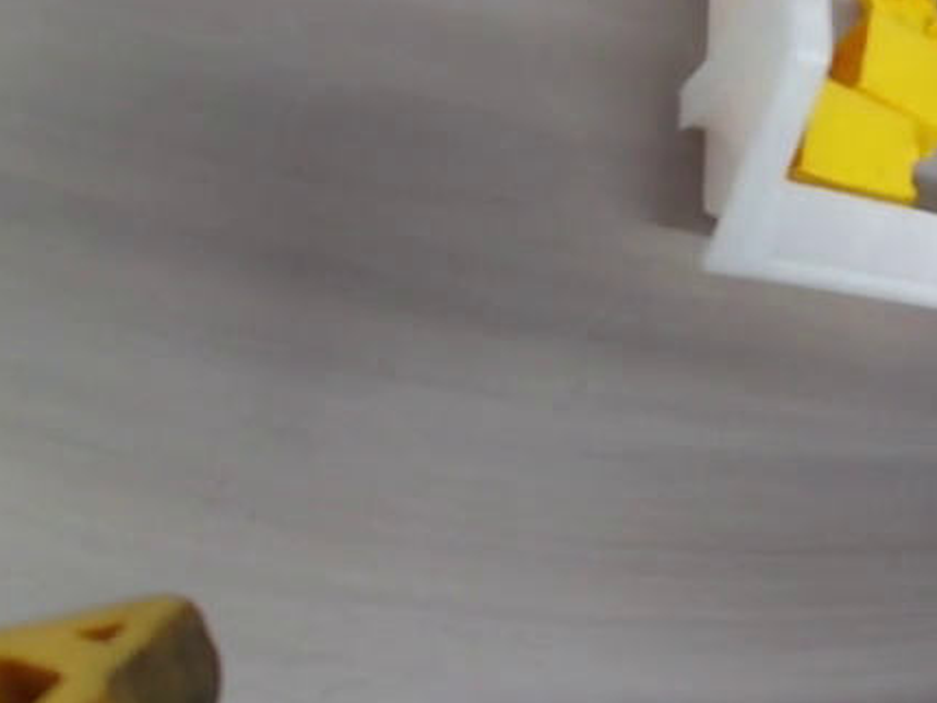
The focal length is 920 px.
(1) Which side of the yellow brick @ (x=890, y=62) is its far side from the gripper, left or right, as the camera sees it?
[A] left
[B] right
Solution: B
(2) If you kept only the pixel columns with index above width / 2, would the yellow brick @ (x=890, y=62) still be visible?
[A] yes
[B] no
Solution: A
